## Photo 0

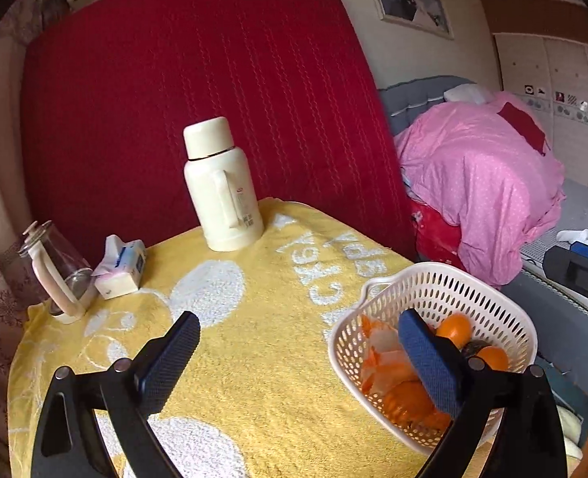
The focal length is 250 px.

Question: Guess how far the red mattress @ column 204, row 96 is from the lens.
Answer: 836 mm

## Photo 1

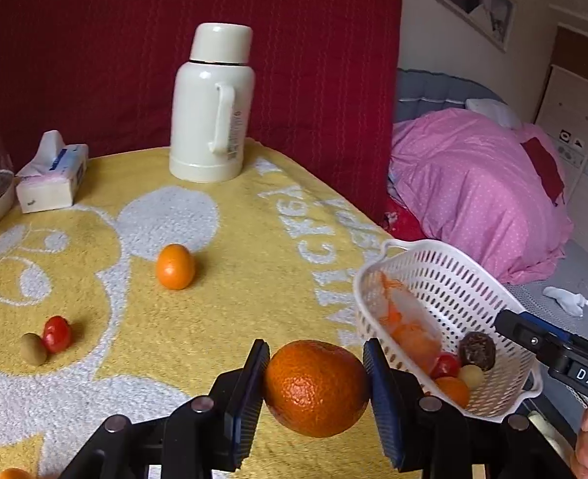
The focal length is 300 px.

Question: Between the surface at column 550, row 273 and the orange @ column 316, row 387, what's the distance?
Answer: 1584 mm

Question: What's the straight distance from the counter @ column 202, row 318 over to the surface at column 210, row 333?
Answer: 17 mm

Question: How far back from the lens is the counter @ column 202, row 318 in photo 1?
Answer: 250 mm

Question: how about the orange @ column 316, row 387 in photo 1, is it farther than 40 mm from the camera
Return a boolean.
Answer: true

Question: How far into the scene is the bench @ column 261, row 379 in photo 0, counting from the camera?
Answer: 236 mm

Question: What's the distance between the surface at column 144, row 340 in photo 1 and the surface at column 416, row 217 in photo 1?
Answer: 1260 mm

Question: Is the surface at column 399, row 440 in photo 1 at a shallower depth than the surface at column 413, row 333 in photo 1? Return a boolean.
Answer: true

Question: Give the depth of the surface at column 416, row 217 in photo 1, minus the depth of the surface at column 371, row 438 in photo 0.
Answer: 1109 mm

